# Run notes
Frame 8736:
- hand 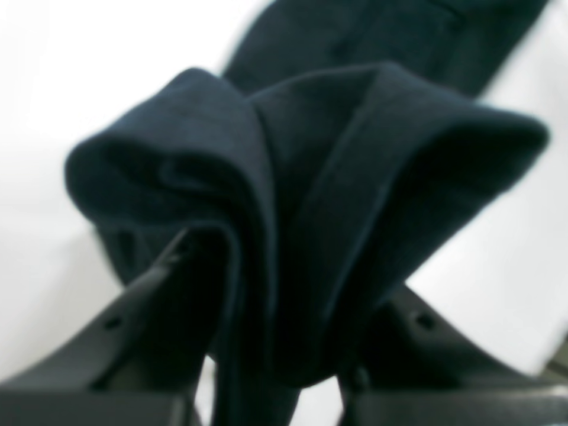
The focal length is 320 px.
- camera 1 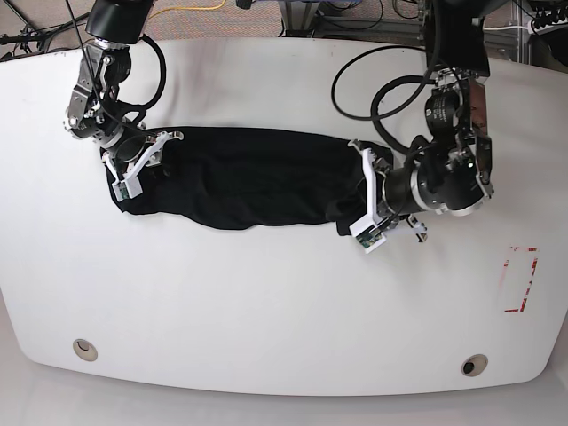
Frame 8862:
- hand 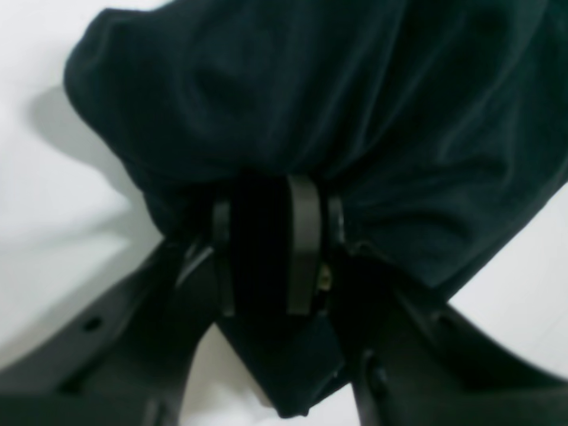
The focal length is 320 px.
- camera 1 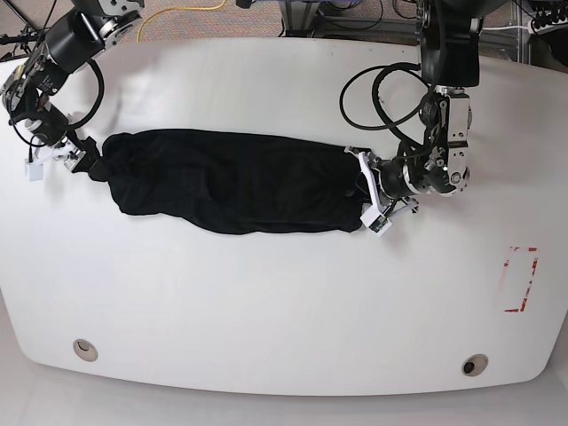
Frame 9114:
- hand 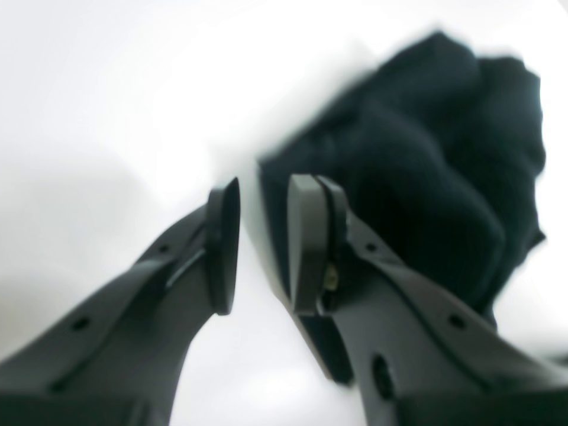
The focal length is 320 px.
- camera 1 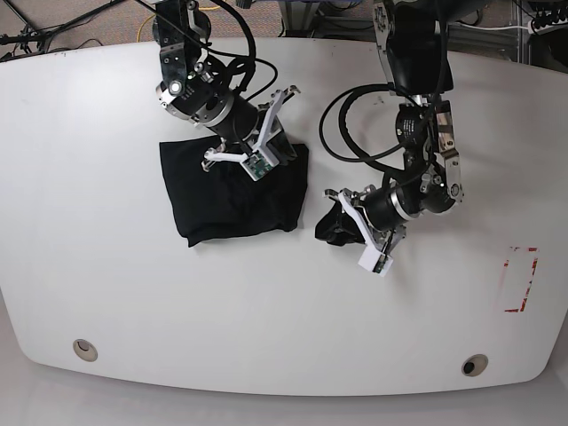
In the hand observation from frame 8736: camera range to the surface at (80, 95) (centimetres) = 23
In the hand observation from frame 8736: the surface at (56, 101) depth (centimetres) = 23
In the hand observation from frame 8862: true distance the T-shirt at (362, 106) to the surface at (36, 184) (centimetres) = 11
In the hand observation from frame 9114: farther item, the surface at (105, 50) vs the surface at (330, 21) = surface at (330, 21)
